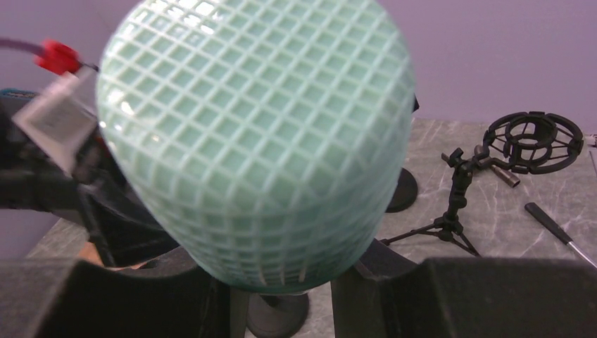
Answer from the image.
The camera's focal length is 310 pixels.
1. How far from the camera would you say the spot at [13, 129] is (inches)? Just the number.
9.3
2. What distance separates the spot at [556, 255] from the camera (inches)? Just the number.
18.5
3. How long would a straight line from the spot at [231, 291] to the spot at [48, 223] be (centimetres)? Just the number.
88.8
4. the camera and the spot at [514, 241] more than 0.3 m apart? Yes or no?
yes
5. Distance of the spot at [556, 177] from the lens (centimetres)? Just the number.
55.5
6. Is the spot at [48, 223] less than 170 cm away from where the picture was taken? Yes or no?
yes
